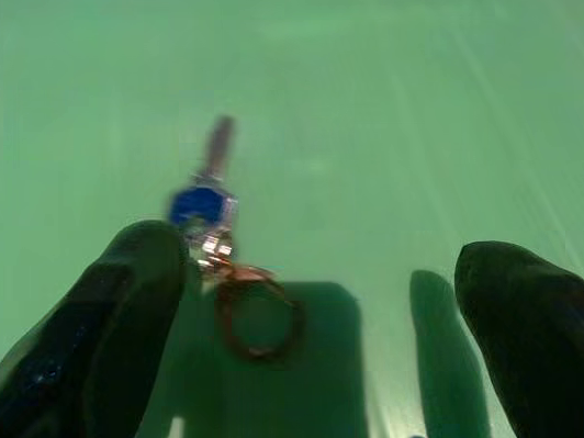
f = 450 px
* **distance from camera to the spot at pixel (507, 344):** 8.2 centimeters
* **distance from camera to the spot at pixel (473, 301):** 9.5 centimeters
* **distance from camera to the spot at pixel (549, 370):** 7.0 centimeters
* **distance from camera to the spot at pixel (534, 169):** 14.8 centimeters
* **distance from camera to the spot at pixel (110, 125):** 15.0 centimeters
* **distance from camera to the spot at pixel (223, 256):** 12.8 centimeters
